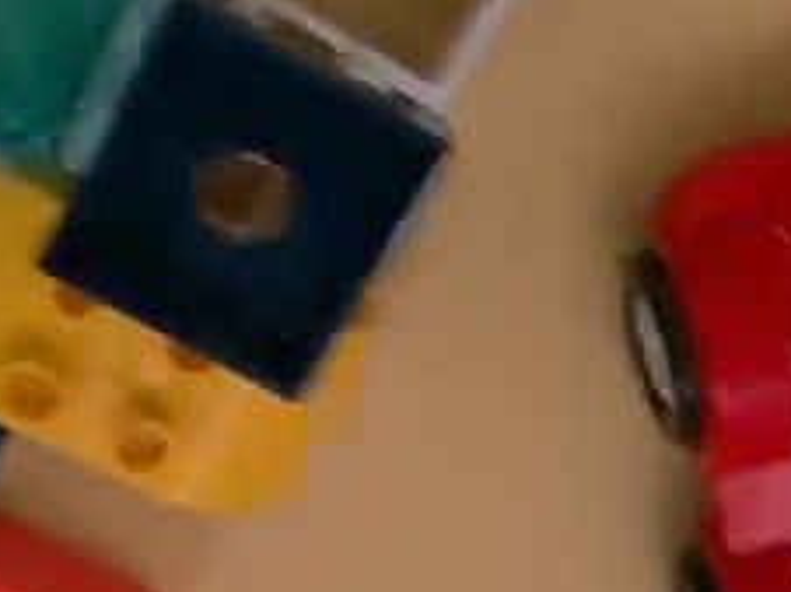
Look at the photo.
Query: If the two objects switched spots, which would shift left in the camera's view, the yellow block at pixel (15, 345) or the square block at pixel (246, 187)?
Result: the square block
Query: With y measured upward from the image's bottom edge, which of the yellow block at pixel (15, 345) or the square block at pixel (246, 187) comes first when sorting by y ascending?
Result: the yellow block
Query: In the camera image, which way should you not move to go from the square block at pixel (246, 187) toward the yellow block at pixel (15, 345), right or left?
Result: right
